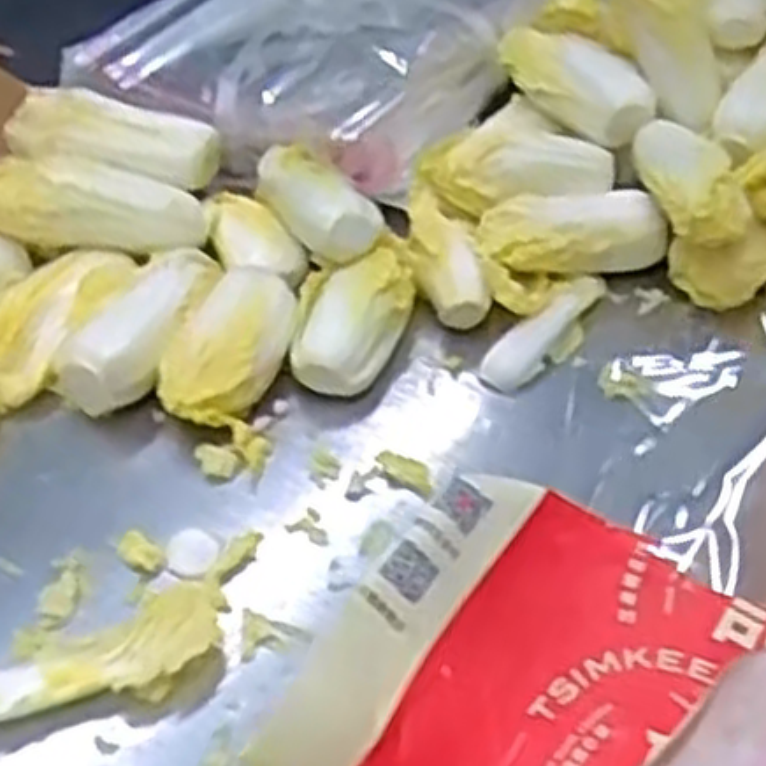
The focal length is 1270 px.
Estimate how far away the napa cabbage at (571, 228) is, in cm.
76.8
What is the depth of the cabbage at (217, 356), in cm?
69.2
